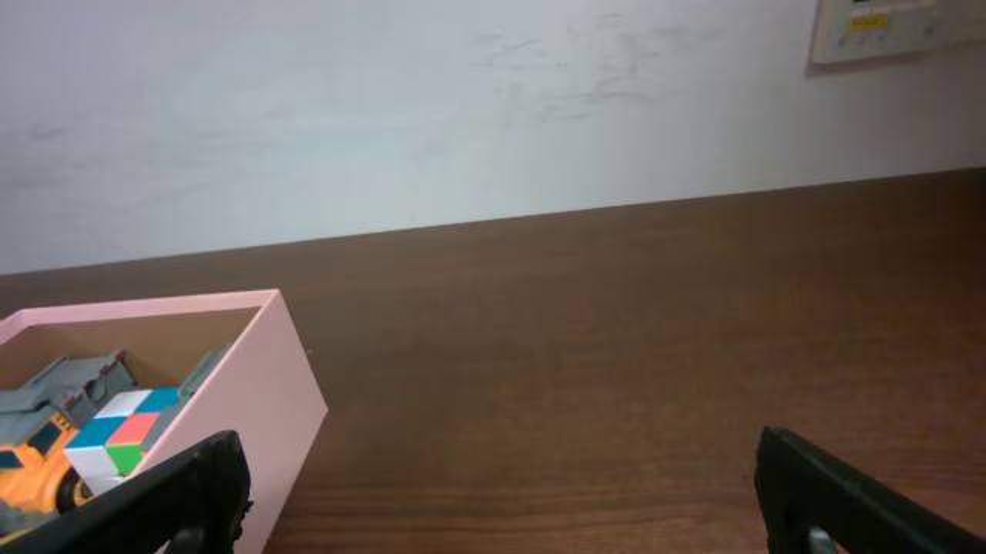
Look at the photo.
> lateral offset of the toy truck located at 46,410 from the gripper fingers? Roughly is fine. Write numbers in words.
left twenty-six centimetres
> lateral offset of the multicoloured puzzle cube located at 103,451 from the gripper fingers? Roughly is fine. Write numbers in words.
left twenty-two centimetres
